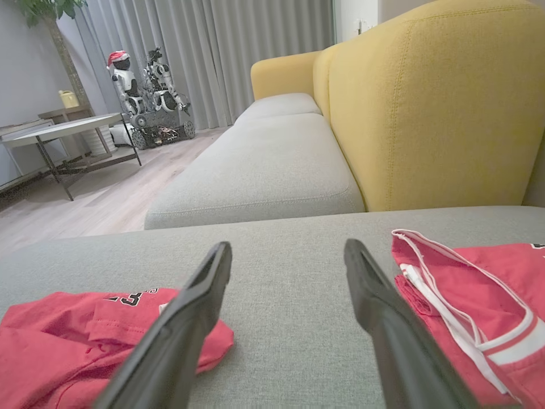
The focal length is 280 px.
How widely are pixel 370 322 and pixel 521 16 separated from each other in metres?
0.616

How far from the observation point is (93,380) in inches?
8.71

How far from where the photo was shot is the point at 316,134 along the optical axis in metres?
1.106

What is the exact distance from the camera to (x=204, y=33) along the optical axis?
11.446 ft

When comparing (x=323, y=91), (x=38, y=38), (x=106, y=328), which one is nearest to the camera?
(x=106, y=328)

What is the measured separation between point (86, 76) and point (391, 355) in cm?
452.2

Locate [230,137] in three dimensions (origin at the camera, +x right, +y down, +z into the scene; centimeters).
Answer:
(-17.8, -28.3, 122.8)

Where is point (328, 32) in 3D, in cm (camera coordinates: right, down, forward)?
(65.9, -200.3, 336.2)

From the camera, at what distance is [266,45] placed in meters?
3.485

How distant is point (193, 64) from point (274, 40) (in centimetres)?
103.6

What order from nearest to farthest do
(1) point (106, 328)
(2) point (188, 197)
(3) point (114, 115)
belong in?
(1) point (106, 328) → (2) point (188, 197) → (3) point (114, 115)

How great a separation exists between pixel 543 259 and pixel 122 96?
4.032 meters

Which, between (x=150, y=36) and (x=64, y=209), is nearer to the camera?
(x=64, y=209)

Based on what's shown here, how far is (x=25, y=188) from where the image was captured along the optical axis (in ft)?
8.397

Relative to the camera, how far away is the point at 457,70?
1.517 feet

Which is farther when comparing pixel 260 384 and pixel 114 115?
pixel 114 115

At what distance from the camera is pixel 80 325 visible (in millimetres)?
279

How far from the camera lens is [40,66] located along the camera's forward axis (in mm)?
2910

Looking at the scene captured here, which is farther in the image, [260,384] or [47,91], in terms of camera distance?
[47,91]

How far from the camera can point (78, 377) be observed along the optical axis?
226 millimetres

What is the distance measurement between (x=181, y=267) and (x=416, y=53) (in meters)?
0.510

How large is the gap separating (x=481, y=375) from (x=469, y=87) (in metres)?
0.466

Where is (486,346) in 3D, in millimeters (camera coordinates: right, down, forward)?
(145, 96, 173)
